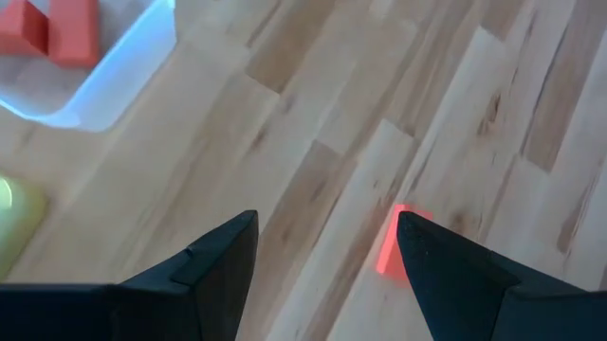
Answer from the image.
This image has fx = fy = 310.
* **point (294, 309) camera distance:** 0.24 meters
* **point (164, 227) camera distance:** 0.23 meters
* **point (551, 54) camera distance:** 0.32 meters
